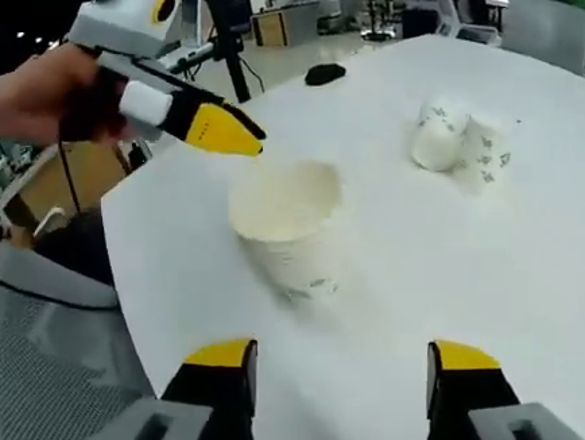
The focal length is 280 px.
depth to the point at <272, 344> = 21 cm
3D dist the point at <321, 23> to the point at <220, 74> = 210 cm
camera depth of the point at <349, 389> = 17 cm
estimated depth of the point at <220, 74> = 365 cm
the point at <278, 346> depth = 21 cm
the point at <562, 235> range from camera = 19 cm
